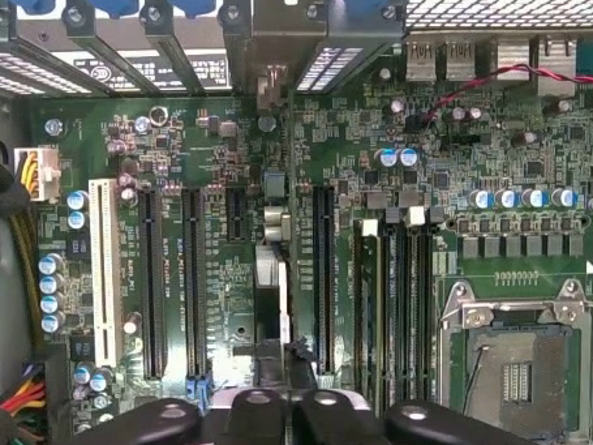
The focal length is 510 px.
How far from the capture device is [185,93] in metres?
0.231

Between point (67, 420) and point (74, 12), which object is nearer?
point (74, 12)

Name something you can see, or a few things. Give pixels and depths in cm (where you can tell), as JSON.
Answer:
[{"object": "green motherboard", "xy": [168, 153], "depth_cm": 23.7}, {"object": "thin strip", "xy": [283, 299]}]

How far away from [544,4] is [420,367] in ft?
0.552

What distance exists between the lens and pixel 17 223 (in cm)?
22.1

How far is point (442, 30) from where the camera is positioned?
0.680 feet

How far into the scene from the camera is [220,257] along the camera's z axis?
24.4 cm

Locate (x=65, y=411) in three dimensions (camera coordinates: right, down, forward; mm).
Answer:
(-107, 88, 235)

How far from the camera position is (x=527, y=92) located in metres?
0.231

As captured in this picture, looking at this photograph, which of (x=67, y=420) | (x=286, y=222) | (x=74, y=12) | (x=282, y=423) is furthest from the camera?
(x=67, y=420)

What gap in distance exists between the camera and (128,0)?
0.387 feet

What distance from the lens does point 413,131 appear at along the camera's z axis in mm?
244

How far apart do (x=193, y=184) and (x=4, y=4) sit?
12.6 centimetres

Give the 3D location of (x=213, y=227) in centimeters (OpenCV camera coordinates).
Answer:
(-4.0, 0.2, 24.3)

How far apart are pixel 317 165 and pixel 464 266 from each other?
0.286 ft

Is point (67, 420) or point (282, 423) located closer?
point (282, 423)

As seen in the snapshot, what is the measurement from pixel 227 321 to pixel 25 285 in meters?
0.097

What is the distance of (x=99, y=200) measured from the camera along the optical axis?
0.744 feet
